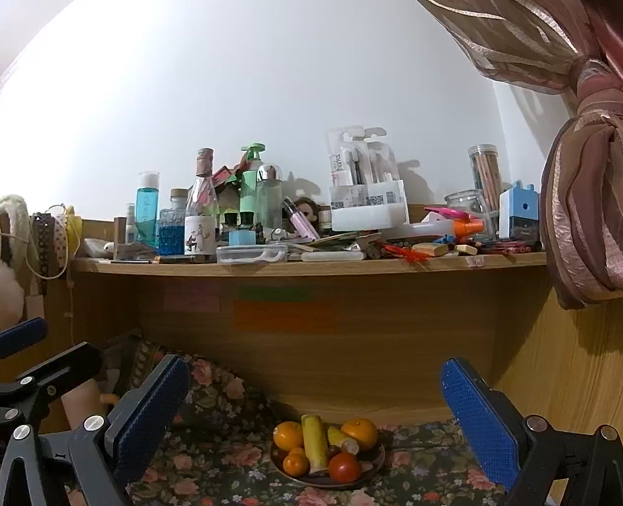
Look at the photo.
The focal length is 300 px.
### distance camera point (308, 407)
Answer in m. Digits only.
0.559

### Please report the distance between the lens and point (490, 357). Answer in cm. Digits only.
48.9

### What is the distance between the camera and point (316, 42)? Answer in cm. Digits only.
56.4

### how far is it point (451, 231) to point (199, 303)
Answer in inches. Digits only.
19.8

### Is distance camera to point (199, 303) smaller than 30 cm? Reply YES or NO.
NO

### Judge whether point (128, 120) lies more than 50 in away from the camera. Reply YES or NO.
NO

